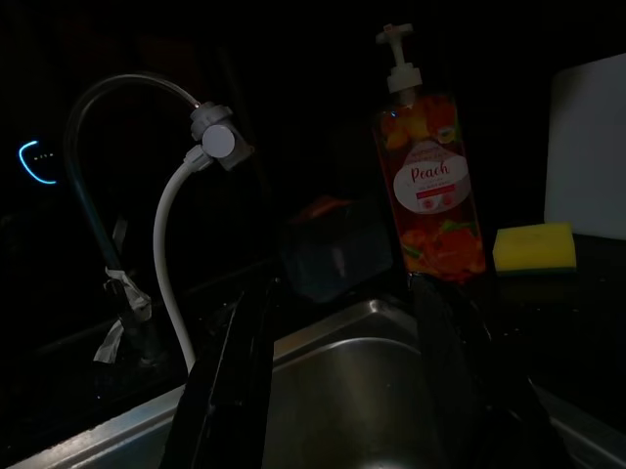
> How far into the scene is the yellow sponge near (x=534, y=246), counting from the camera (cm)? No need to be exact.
43 centimeters
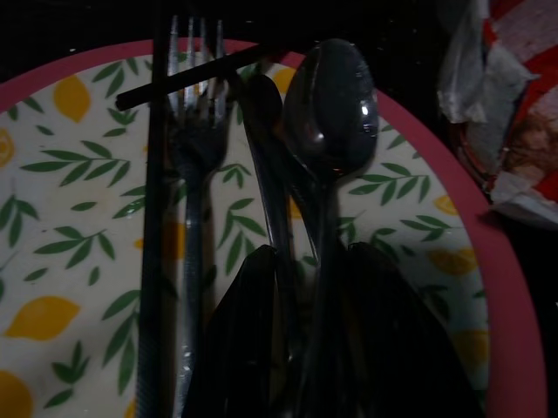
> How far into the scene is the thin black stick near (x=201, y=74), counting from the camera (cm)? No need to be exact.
13 centimeters
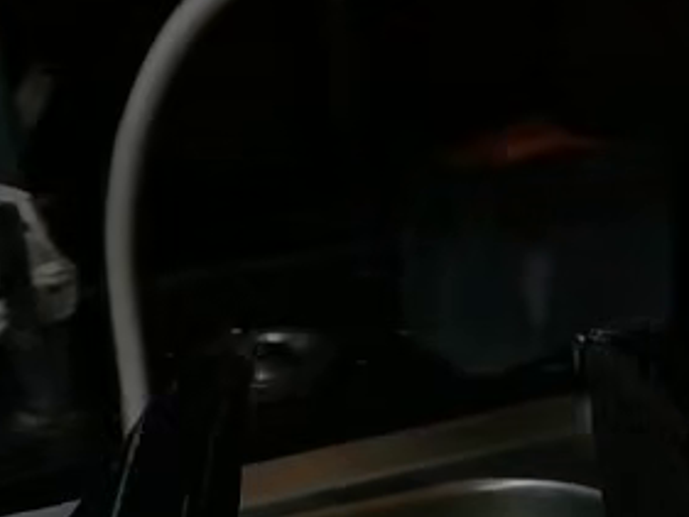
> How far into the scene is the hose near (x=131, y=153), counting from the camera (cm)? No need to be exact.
39 centimeters
